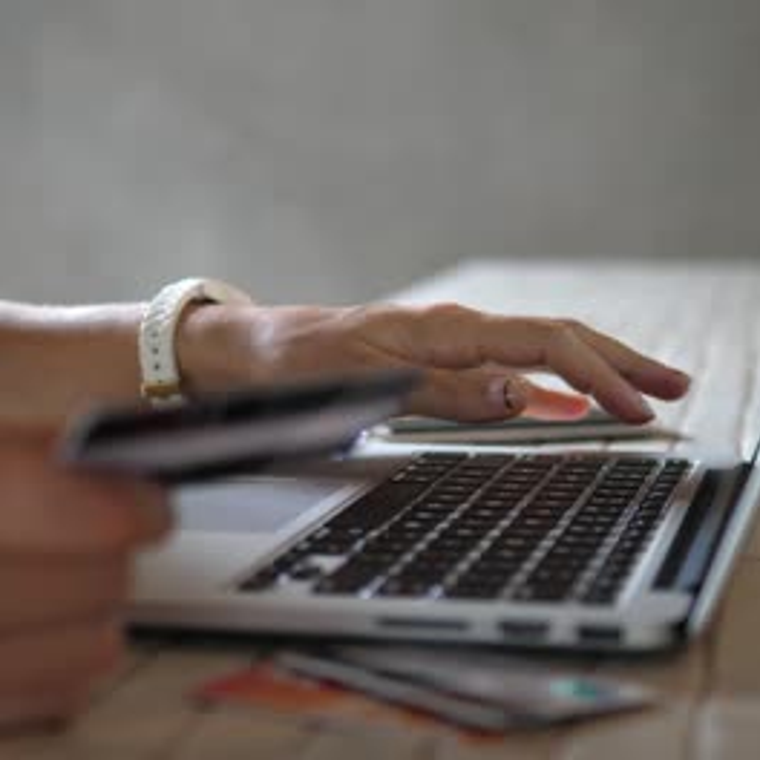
<question>What's the distance to the laptop keyboard from the camera position in mm?</question>
<answer>799 millimetres</answer>
<question>Quick one: depth of the credit card held in hand seen at x=237, y=427 in mm?</question>
<answer>635 millimetres</answer>
<question>What's the biggest dimension of the credit card held in hand seen at x=237, y=427 in mm?</question>
<answer>82 millimetres</answer>
<question>distance camera the wristwatch
Give it in mm.</question>
<answer>1026 millimetres</answer>
